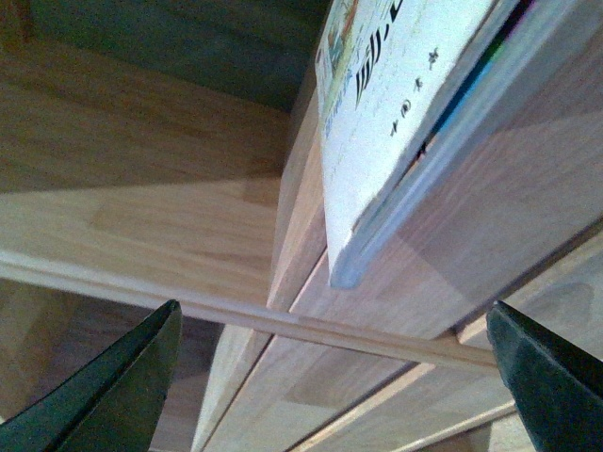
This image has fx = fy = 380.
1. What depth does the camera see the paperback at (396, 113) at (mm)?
102
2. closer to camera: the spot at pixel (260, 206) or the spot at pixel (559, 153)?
spot at pixel (559, 153)
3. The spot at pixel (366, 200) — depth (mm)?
107
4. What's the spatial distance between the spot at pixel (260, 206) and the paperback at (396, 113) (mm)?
289
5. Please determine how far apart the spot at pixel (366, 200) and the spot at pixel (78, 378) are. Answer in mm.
80
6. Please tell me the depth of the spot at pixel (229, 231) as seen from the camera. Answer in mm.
347
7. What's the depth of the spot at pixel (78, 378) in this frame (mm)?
70
